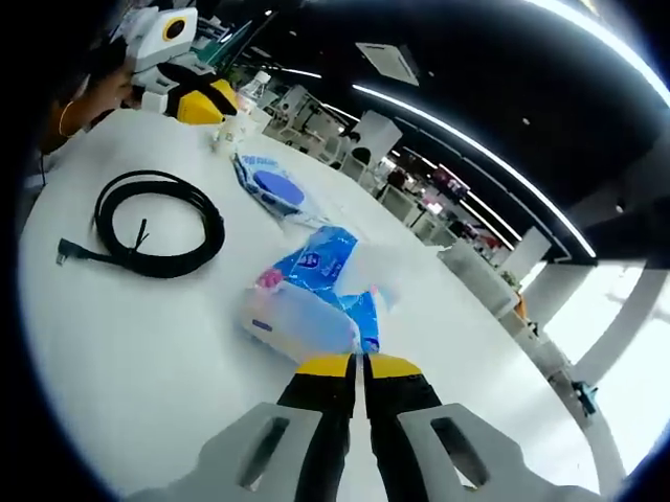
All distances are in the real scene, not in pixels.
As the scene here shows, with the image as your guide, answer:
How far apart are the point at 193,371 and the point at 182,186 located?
0.625ft

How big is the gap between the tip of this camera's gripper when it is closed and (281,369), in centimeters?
7.1

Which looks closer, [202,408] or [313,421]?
[313,421]

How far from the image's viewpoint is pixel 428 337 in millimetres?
365

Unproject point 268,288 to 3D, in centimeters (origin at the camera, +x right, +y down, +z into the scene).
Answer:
(-5.5, 2.1, 13.5)

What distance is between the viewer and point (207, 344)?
11.3 centimetres

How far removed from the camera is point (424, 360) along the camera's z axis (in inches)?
11.44

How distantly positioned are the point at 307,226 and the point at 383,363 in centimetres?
27.8

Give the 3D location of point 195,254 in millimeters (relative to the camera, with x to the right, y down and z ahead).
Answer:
(-125, 0, 143)

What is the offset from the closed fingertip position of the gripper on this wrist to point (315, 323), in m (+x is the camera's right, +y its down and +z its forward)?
(-0.035, -0.013, 0.004)

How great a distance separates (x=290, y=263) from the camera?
15.7 centimetres

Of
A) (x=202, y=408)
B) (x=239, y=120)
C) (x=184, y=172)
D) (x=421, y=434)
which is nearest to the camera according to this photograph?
(x=421, y=434)

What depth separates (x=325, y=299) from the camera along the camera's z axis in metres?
0.138

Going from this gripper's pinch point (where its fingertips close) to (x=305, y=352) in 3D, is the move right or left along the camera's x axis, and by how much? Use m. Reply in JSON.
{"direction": "left", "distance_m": 0.043}

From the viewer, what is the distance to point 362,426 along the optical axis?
5.47 inches

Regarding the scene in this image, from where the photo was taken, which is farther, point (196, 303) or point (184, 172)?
point (184, 172)

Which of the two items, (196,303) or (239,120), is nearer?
(196,303)

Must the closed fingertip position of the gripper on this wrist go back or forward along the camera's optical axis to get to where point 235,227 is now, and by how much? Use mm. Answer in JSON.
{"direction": "forward", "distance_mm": 100}

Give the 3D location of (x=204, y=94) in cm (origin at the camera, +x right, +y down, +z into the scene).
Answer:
(-14.5, -15.6, 13.5)

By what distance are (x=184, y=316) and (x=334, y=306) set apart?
0.342 ft

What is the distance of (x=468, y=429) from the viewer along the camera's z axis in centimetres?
4.4

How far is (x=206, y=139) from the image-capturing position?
352 mm

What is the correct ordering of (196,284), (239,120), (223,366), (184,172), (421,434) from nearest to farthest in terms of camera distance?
(421,434)
(223,366)
(196,284)
(184,172)
(239,120)

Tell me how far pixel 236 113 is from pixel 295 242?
191mm

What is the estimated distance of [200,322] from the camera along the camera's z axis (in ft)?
0.394

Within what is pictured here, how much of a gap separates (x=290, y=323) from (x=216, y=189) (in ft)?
0.768

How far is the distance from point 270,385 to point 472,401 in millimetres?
336
